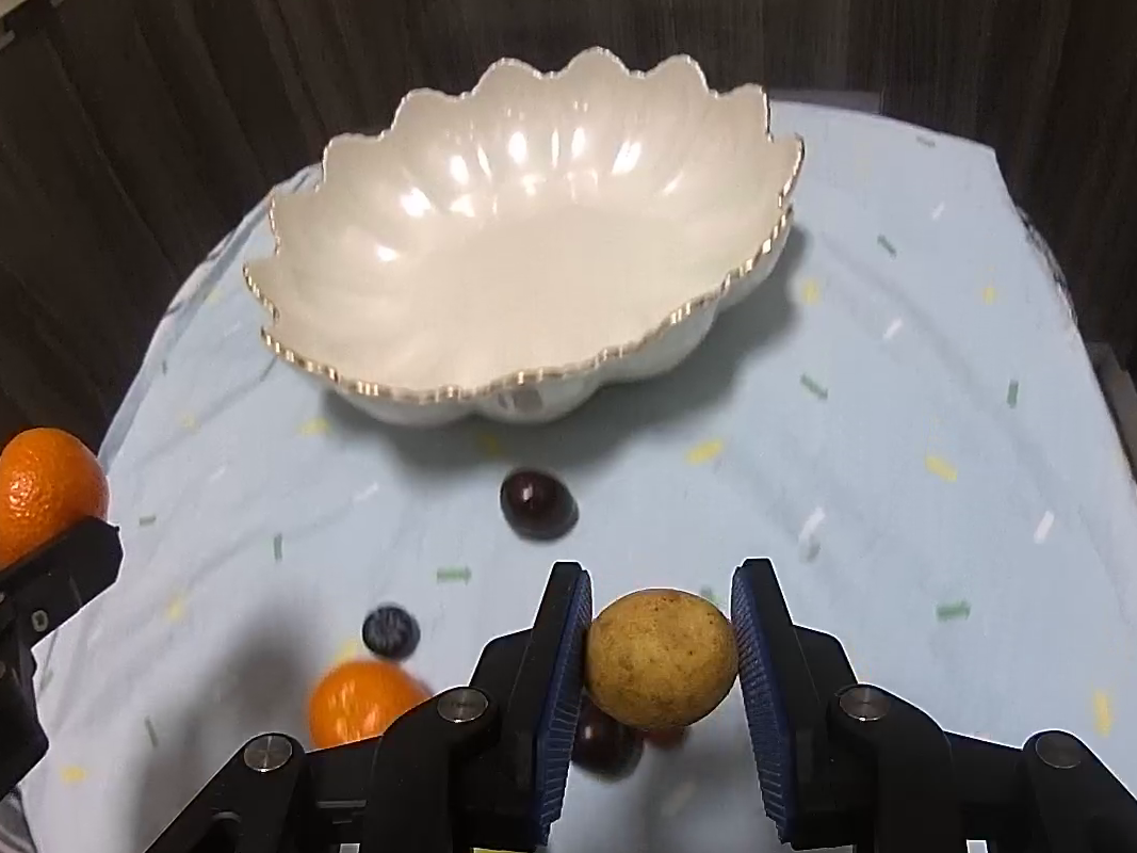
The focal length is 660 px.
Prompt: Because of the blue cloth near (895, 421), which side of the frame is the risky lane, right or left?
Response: Right

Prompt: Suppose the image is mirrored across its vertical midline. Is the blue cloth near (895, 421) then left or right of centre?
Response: Left

